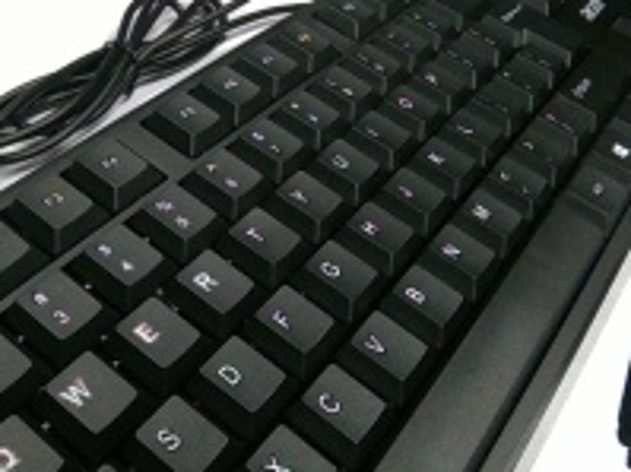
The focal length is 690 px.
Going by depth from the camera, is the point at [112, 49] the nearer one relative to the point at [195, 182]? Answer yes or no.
No
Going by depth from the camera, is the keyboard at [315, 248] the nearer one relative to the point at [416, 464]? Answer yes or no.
No
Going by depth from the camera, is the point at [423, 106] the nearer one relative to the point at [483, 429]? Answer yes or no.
No
